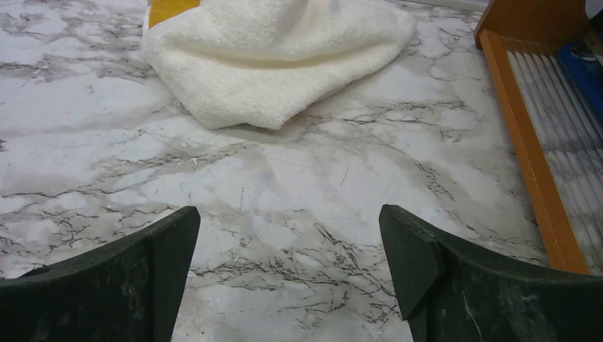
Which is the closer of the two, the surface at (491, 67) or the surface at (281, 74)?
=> surface at (281, 74)
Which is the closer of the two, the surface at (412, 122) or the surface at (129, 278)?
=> surface at (129, 278)
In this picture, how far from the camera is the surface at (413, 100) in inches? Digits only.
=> 11.9
